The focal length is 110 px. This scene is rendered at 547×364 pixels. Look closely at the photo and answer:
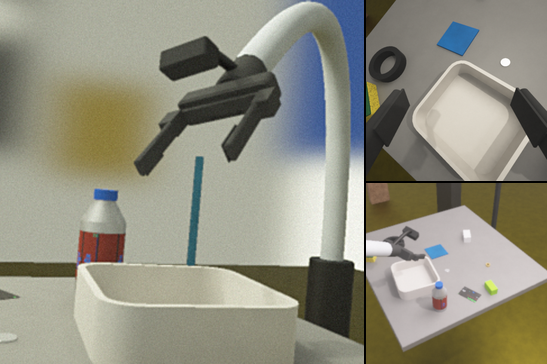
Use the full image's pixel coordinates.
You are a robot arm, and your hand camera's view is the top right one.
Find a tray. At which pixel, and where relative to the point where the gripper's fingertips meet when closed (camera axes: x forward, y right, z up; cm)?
[471,123], offset (14.5, 3.1, -6.6)

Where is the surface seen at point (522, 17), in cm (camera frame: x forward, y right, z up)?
(29.2, 17.6, 19.4)

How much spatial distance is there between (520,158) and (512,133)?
0.145ft

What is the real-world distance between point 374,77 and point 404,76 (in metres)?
0.08

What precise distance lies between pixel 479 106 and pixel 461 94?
49 millimetres

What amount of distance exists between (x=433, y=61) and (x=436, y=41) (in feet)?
0.22

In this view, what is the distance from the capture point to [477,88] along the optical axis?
0.853 ft

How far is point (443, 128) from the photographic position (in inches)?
9.86

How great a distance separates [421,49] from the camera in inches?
13.22

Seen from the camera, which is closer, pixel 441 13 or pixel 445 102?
pixel 445 102

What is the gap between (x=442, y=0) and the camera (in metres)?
0.38

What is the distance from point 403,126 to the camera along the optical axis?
0.28 metres

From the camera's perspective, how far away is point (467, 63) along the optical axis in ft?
0.76

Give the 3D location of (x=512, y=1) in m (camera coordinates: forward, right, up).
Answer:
(0.315, 0.160, 0.256)

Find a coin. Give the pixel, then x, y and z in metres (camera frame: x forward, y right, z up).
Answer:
[505,62], at (0.265, 0.117, 0.067)

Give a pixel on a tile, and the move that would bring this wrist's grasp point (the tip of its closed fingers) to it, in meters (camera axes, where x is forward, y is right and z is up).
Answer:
(458, 38), offset (0.217, 0.002, 0.154)

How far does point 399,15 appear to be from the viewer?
1.332 feet

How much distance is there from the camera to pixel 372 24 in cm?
155.4

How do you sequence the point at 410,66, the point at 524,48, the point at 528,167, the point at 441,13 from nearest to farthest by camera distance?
the point at 528,167 → the point at 524,48 → the point at 410,66 → the point at 441,13

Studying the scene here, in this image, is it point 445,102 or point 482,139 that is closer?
point 482,139
